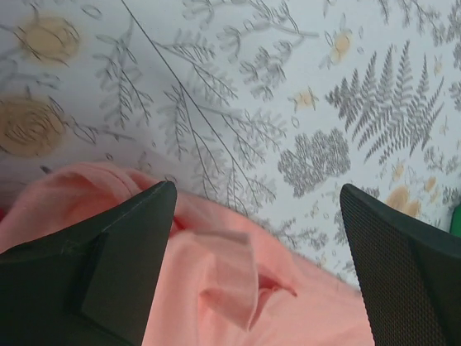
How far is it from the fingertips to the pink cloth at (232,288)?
8.4 centimeters
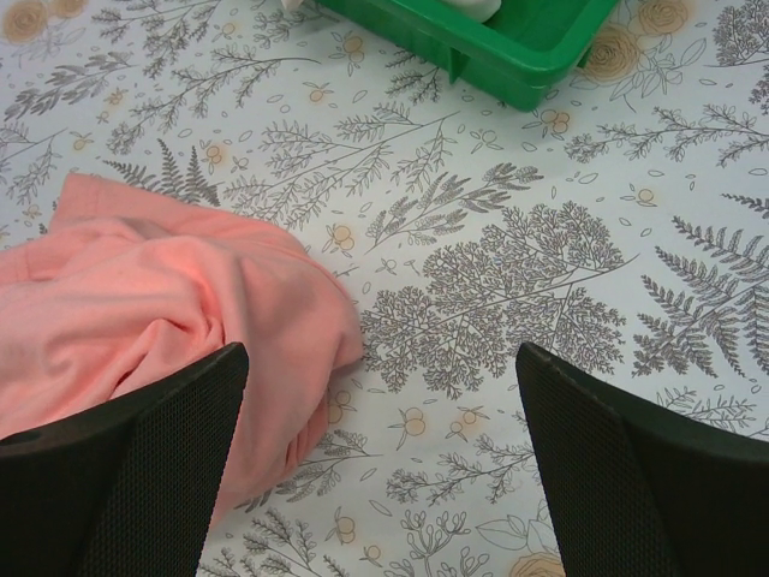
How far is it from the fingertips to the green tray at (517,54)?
16.5 centimeters
